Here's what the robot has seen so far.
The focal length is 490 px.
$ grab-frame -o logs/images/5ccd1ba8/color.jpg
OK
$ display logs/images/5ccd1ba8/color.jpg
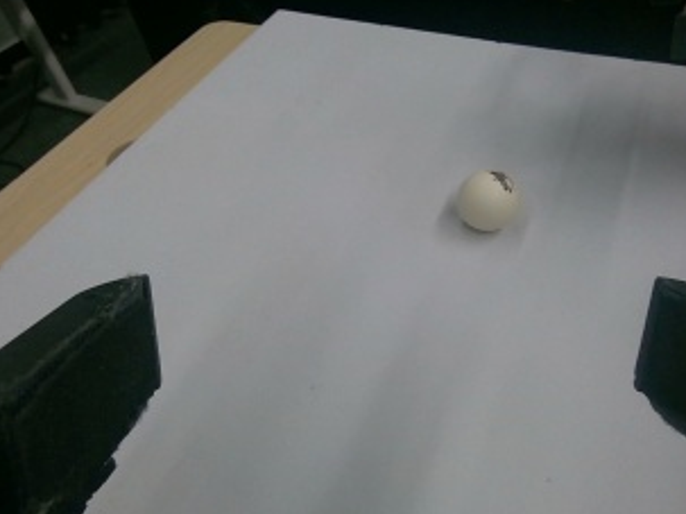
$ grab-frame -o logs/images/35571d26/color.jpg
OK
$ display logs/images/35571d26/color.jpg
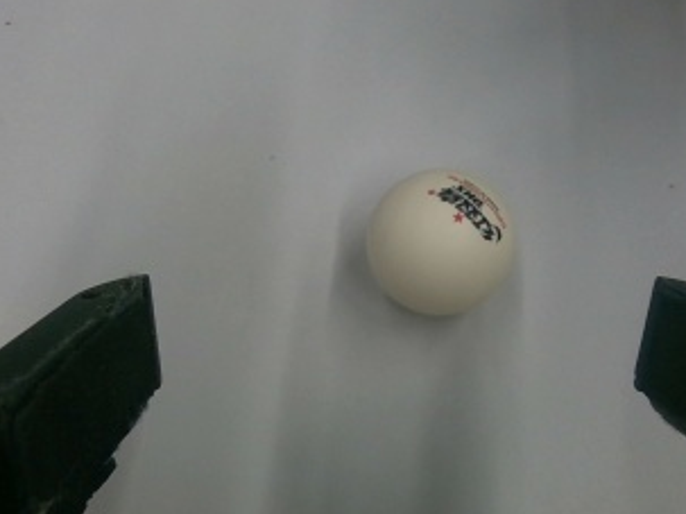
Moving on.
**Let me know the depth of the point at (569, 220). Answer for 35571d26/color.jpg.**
About 0.162 meters.

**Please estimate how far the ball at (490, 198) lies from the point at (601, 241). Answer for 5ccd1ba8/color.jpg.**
About 0.085 meters.

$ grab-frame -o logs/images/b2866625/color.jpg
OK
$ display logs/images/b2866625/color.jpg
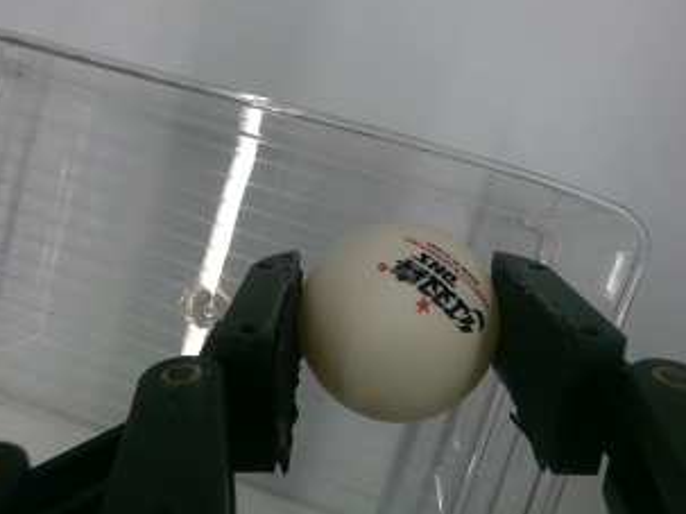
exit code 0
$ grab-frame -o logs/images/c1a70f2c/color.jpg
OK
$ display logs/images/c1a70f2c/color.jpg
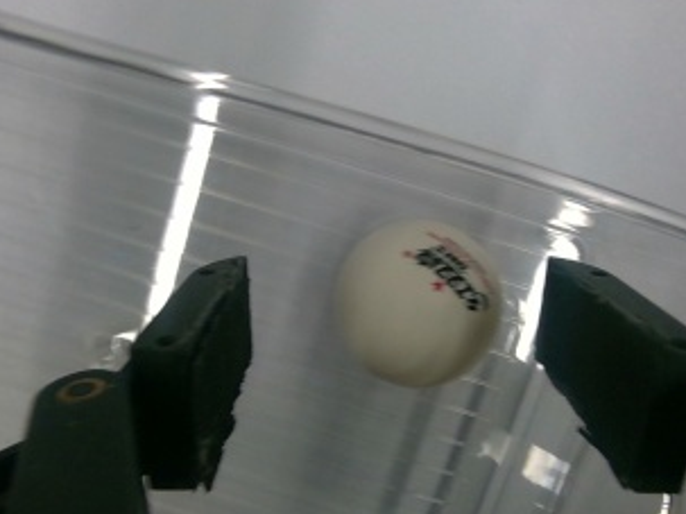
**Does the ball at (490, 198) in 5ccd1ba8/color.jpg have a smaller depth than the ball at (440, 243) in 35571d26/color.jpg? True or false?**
False.

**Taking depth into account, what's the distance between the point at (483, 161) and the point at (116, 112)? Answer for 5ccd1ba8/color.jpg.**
About 0.362 meters.

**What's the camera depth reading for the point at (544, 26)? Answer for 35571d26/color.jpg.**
About 0.190 meters.

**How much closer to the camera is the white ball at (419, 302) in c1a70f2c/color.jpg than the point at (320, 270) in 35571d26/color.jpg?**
0.042 meters.

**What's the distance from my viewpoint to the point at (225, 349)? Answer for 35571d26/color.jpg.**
About 0.153 meters.

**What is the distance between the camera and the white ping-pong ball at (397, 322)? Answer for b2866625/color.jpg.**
About 0.072 meters.

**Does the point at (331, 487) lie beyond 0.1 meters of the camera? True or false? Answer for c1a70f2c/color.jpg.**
True.

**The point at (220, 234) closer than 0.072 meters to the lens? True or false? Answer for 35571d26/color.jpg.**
False.

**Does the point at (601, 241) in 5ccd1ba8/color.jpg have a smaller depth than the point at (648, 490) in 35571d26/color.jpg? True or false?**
False.

